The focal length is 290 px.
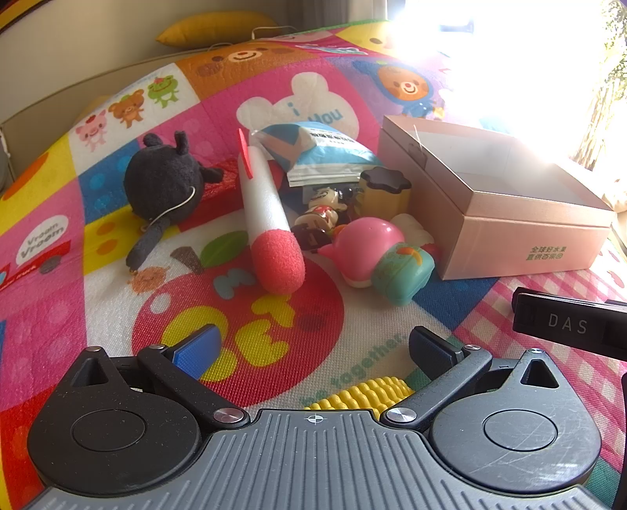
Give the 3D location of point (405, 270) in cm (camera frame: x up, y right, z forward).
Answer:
(-0.7, 5.1, 15.8)

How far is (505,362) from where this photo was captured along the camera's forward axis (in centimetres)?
8.4

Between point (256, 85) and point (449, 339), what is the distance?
0.369 m

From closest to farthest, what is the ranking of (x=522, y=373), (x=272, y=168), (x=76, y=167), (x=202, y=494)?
(x=202, y=494) → (x=522, y=373) → (x=272, y=168) → (x=76, y=167)

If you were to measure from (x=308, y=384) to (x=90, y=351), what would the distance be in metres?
0.100

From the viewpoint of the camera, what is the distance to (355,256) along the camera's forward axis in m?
0.171

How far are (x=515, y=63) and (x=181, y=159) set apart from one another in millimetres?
2534

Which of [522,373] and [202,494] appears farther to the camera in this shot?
[522,373]

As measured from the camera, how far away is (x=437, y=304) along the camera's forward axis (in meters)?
0.176

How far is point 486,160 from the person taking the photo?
327mm

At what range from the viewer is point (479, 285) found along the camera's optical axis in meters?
0.186

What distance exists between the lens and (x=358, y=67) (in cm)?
37.0

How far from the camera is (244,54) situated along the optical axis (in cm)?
36.0

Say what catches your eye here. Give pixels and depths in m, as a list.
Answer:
- yellow pillow (215, 28): 0.681 m
- dark lid (385, 178): 0.215 m
- pink-teal toy (387, 258): 0.166 m
- black plush (164, 184): 0.207 m
- blue-white packet (317, 151): 0.226 m
- yellow toy corn (364, 392): 0.099 m

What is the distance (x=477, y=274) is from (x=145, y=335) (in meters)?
0.224

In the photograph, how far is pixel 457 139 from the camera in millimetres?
312

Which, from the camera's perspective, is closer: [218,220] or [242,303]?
[242,303]

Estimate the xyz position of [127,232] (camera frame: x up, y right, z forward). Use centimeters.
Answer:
(2.4, -17.5, 23.4)
